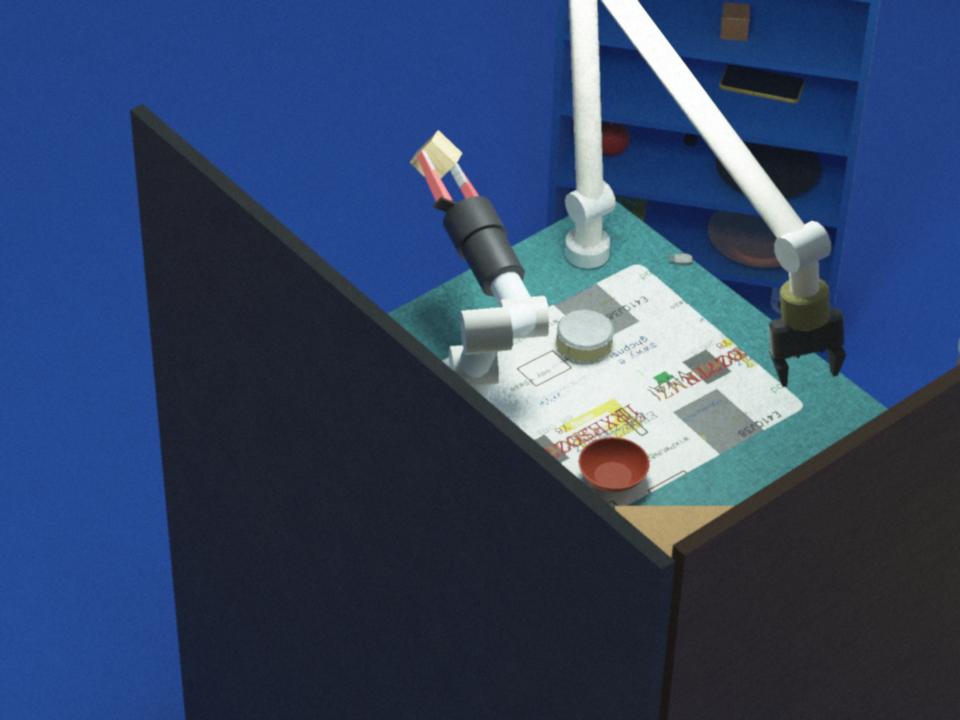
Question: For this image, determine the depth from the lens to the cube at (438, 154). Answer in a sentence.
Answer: The cube at (438, 154) sits about 4.00 m away.

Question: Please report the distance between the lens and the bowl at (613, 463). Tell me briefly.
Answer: About 3.84 m from the camera.

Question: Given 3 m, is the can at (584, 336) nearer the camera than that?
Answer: no

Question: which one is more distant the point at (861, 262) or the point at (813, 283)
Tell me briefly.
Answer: The point at (861, 262), by depth.

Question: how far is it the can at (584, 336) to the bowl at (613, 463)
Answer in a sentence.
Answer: It comes to 0.24 m.

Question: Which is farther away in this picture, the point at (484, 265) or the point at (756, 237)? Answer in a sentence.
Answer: The point at (756, 237) is more distant.

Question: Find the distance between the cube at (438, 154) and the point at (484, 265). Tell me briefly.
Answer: About 0.22 m, straight-line.

